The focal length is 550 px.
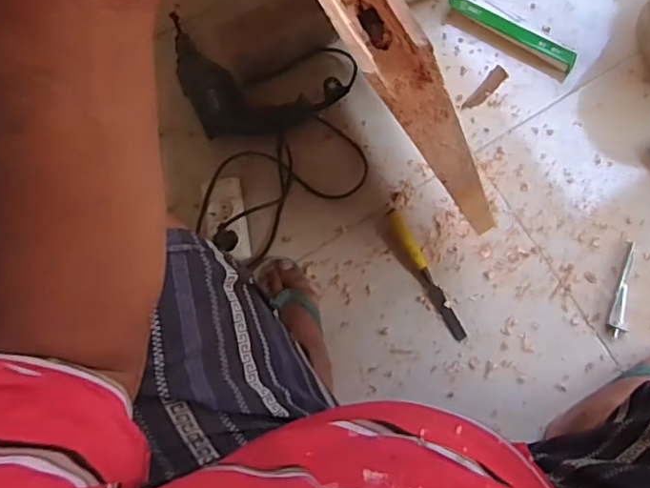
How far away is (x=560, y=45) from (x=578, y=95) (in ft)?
0.320

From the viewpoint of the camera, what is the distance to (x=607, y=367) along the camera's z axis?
81.6cm

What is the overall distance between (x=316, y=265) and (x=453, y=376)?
28.4 cm

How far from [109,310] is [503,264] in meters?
0.677

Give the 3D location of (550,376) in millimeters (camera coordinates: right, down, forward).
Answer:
(361, 211, 846)

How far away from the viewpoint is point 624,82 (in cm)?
85.2

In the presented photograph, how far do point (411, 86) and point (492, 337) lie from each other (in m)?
0.666

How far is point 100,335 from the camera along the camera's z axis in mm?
351

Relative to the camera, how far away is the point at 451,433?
458 millimetres

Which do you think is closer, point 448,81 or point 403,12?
point 403,12

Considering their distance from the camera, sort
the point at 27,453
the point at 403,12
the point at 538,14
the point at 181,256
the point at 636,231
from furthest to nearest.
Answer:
1. the point at 538,14
2. the point at 636,231
3. the point at 181,256
4. the point at 27,453
5. the point at 403,12

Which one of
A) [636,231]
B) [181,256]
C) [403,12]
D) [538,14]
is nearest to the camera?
[403,12]

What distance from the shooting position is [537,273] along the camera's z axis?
867mm

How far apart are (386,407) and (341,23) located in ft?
1.058

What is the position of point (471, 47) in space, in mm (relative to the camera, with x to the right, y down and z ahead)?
(269, -362, 953)

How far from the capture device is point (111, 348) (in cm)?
36.0

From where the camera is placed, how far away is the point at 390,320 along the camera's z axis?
0.909 meters

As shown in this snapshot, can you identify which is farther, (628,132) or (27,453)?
(628,132)

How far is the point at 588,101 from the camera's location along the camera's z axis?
908 millimetres

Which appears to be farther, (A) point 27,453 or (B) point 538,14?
(B) point 538,14

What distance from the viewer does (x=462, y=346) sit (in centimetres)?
88.2

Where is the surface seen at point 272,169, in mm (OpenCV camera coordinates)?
(-79, -132, 979)

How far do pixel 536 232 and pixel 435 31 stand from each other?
1.333 feet
